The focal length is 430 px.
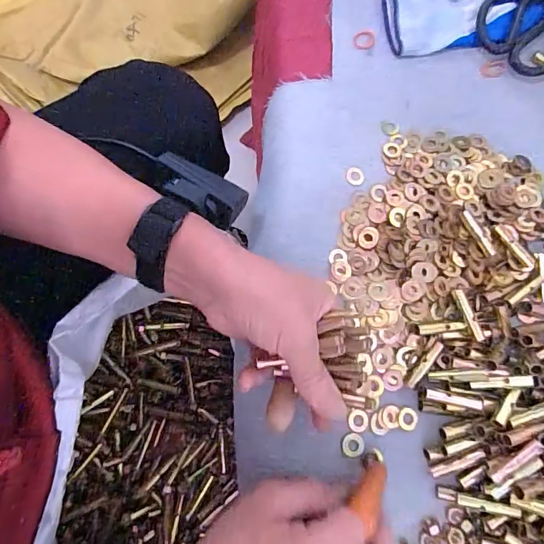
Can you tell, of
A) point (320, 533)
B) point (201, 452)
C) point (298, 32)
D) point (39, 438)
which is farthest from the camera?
point (201, 452)

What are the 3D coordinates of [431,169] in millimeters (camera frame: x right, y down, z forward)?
(143, -95, 376)

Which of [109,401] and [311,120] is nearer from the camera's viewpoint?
[311,120]

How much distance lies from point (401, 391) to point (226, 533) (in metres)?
0.162

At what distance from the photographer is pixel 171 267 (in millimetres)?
295

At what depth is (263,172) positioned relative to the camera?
38.9cm

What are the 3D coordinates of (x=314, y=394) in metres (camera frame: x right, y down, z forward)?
(0.028, 0.076, 0.294)

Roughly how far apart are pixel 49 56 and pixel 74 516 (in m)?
0.700

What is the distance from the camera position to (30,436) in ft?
1.127

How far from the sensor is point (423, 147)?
1.250ft

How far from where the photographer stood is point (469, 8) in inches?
15.46

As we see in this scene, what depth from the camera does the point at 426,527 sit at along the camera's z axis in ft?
1.144

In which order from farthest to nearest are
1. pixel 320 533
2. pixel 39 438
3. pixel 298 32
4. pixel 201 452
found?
1. pixel 201 452
2. pixel 298 32
3. pixel 39 438
4. pixel 320 533

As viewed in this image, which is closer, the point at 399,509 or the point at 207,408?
the point at 399,509

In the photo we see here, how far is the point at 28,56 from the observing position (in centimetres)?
71.2

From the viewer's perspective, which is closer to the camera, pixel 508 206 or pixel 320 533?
pixel 320 533

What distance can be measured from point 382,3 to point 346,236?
0.232 metres

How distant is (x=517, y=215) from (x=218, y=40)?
576mm

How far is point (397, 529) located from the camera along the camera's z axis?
0.348m

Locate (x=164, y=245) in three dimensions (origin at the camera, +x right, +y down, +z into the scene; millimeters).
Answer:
(-72, -20, 289)

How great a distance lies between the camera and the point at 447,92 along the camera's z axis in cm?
39.0

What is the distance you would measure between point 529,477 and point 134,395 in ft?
1.207

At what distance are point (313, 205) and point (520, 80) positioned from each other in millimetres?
242
